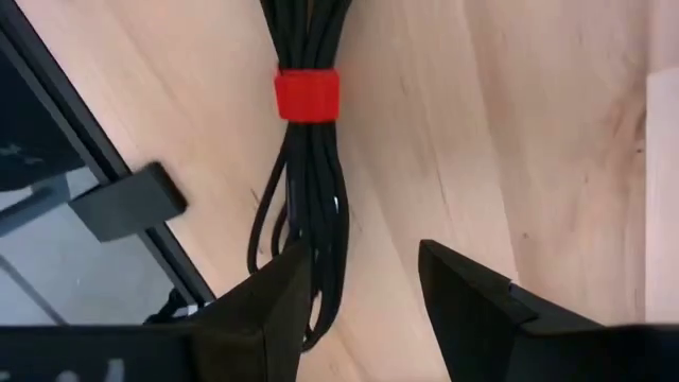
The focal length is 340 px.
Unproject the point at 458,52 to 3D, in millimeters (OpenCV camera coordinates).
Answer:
(38, -45, 110)

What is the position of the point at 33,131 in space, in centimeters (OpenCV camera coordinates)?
(-13.3, -2.7, 14.9)

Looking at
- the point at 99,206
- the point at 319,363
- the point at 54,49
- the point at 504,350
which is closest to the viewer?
the point at 504,350

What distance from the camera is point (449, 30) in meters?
0.108

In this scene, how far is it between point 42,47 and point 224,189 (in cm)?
8.5

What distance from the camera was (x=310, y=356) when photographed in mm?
192

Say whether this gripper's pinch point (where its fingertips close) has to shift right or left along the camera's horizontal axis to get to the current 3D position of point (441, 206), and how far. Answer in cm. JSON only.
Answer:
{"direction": "right", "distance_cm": 3.0}

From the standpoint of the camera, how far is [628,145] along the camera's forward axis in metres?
0.115

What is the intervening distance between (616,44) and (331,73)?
86 millimetres

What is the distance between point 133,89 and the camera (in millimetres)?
133

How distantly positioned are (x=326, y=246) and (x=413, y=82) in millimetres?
65

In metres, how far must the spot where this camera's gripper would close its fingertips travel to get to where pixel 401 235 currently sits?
0.040

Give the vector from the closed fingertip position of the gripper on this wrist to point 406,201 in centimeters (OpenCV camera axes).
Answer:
(1.6, -1.5, 2.9)

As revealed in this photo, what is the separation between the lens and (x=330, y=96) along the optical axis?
0.346 ft

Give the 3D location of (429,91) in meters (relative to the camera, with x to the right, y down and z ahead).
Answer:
(0.031, -0.034, 0.117)

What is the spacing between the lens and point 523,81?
111 millimetres

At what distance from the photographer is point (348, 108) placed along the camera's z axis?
0.408 ft

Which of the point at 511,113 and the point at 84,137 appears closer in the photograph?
the point at 511,113

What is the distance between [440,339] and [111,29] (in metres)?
0.150

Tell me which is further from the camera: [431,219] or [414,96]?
[431,219]

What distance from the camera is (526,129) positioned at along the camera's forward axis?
0.118 meters

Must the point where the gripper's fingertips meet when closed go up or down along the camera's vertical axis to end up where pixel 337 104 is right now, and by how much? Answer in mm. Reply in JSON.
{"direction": "up", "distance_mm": 46}

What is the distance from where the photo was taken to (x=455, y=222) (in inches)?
5.46

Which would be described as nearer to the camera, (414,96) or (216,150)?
(414,96)

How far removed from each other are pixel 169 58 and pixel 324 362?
0.168 metres

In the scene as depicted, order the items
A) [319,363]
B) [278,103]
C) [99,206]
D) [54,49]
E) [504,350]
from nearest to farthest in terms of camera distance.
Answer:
[504,350]
[278,103]
[54,49]
[99,206]
[319,363]

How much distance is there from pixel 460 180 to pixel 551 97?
40 mm
